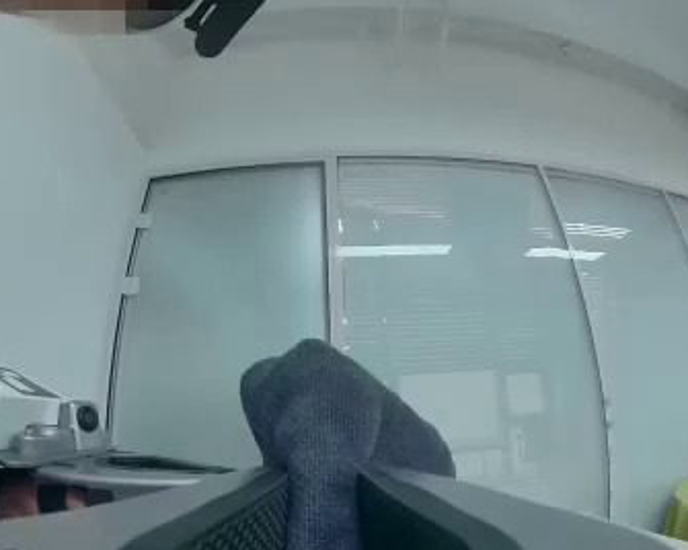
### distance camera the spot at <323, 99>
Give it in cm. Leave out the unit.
174.6

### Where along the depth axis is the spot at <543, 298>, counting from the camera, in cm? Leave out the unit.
119.0

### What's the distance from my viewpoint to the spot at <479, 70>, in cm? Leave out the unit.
195.1

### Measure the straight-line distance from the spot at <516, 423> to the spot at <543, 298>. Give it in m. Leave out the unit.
0.529

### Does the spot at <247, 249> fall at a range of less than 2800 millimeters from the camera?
Yes

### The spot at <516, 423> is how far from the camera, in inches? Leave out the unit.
38.3

